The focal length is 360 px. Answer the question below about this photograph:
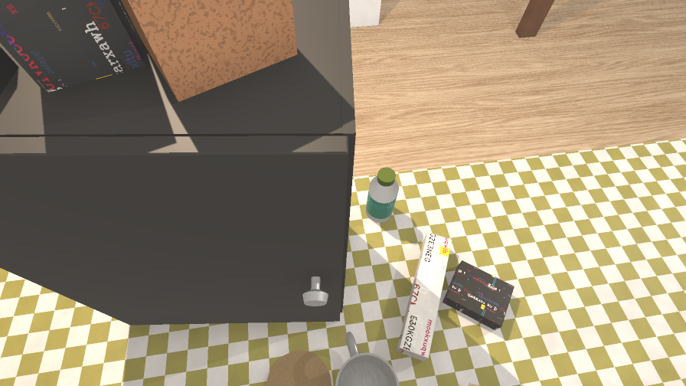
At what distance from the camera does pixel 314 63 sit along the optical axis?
0.821ft

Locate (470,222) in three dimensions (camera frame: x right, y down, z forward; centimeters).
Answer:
(24.4, 5.6, 68.8)

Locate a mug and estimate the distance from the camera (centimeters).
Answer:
(365,368), 54.8 centimeters

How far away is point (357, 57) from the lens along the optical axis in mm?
2078

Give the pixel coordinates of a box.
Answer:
(425, 298)

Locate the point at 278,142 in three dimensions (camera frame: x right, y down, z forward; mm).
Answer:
(-38, -30, 213)

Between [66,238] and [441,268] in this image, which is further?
[441,268]

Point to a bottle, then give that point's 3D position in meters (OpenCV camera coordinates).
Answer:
(382, 195), at (0.067, 0.005, 0.608)

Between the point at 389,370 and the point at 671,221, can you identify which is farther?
the point at 671,221

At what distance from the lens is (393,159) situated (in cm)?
169.3

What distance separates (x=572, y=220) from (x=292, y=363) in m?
0.579

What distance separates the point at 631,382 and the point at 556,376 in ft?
0.368

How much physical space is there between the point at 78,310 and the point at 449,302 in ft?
1.994

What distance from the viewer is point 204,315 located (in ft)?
1.741

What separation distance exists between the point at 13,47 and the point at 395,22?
2.339 meters

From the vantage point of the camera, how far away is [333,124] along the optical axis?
22.1 centimetres

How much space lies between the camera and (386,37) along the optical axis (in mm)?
2176

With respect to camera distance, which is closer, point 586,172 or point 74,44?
point 74,44

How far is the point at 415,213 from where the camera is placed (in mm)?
696

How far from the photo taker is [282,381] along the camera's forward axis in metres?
0.537
